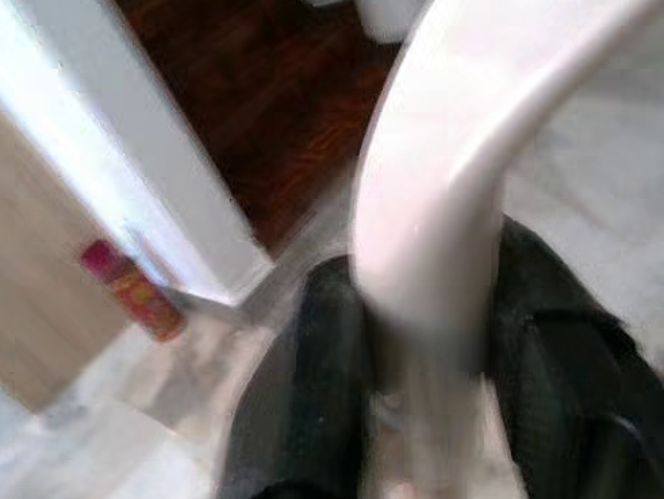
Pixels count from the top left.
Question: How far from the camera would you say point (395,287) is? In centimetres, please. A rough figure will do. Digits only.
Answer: 7

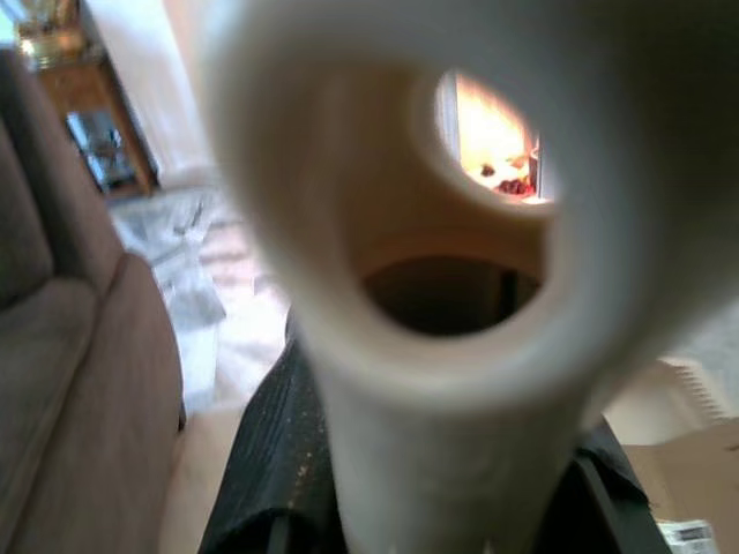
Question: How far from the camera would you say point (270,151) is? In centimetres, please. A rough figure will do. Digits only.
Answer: 6

